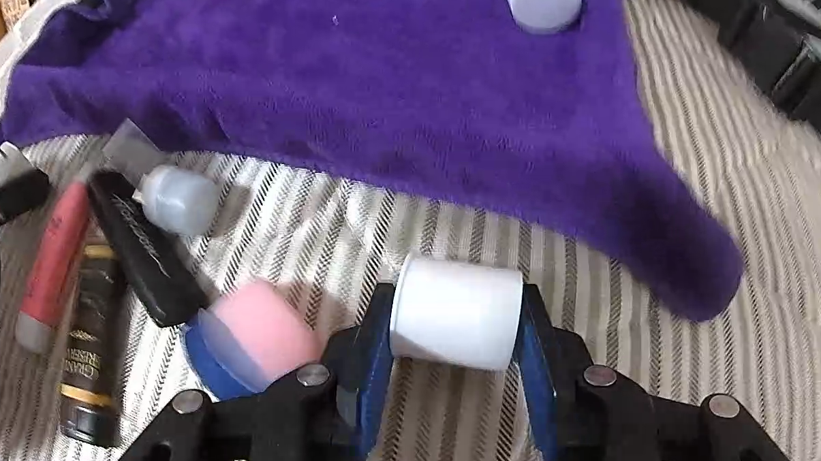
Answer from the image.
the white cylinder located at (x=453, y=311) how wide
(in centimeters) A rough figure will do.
3
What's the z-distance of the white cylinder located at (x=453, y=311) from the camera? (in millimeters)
96
